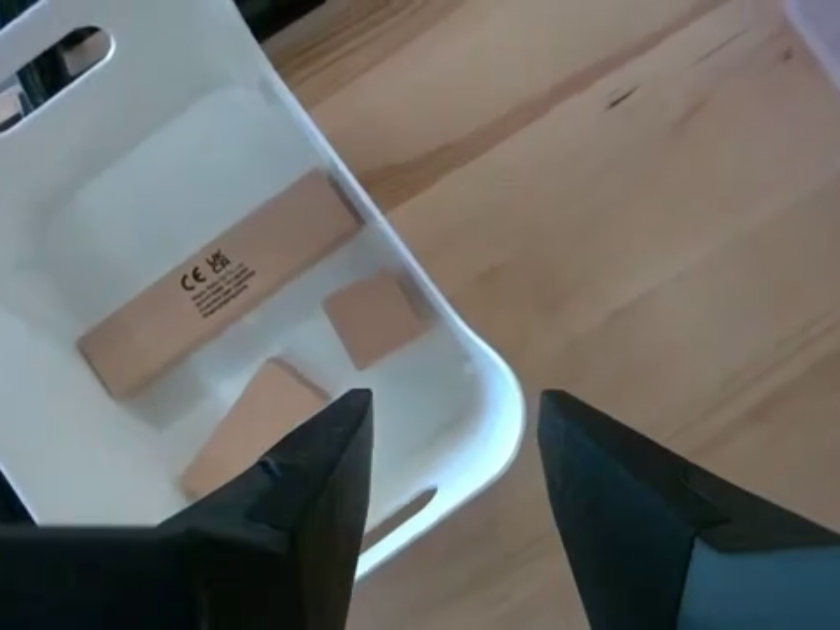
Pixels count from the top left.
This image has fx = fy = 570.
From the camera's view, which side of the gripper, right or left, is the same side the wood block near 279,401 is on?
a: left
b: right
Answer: a: left
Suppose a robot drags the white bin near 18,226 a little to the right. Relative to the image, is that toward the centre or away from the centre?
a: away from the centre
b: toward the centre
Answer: b: toward the centre
